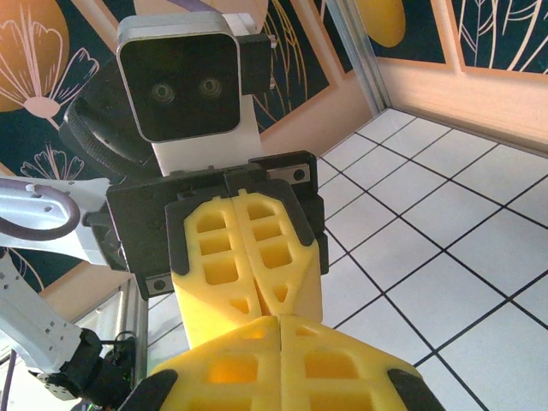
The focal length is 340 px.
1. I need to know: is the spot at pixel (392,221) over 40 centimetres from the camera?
yep
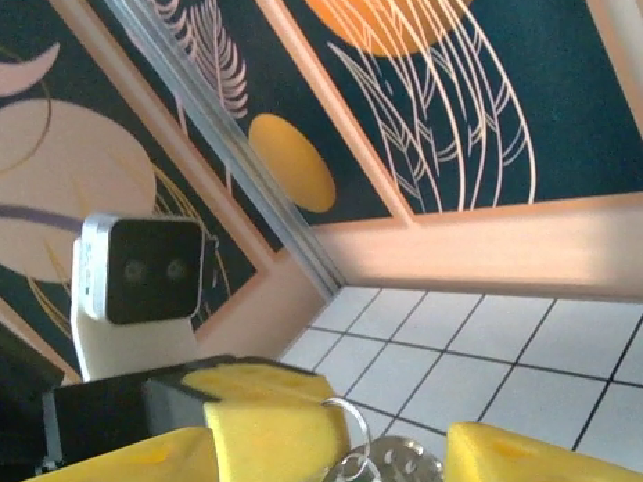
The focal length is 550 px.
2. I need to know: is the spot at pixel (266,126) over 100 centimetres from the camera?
nope
